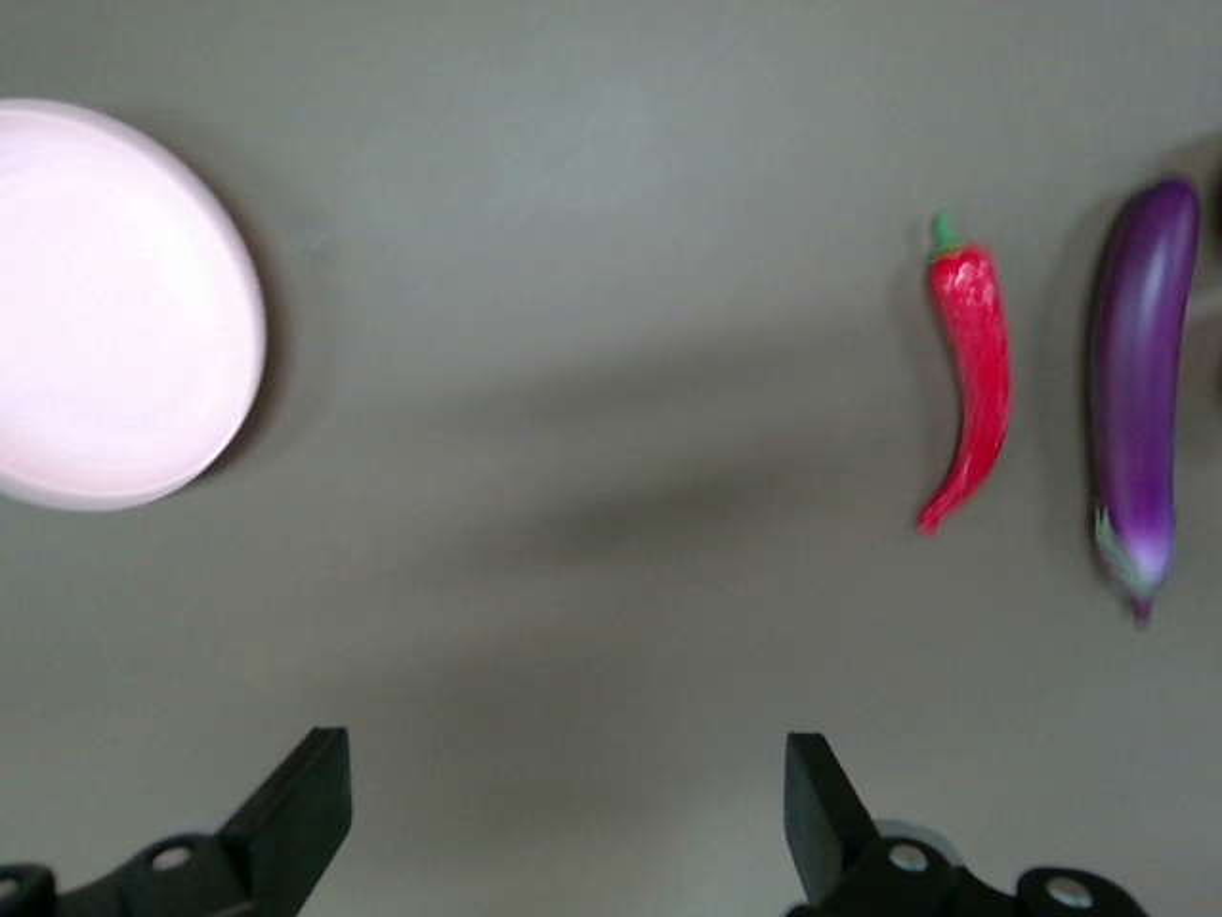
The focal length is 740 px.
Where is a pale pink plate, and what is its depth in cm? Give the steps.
Position in the image: (134, 333)
Edge pixels: (132, 130), (132, 505)
Size in pixels = 505 - 130 = 375 px
Actual size ≈ 19.3 cm
Distance from the camera = focal length · actual size / size in pixels = 740 · 19.3 / 375 = 38.1 cm
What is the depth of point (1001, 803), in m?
0.484
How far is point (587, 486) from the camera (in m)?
0.425
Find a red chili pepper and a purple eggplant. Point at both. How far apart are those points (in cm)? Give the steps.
Red chili pepper: at (965, 287), depth ≈ 37.9 cm
Purple eggplant: at (1148, 272), depth ≈ 36.8 cm
Gap across the image ≈ 8.7 cm
Depth gap = 37.9 - 36.8 = 1.1 cm
Total distance = √(gap across the image² + depth gap²) = √(8.7² + 1.1²) = 8.8 cm
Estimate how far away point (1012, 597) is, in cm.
44.7
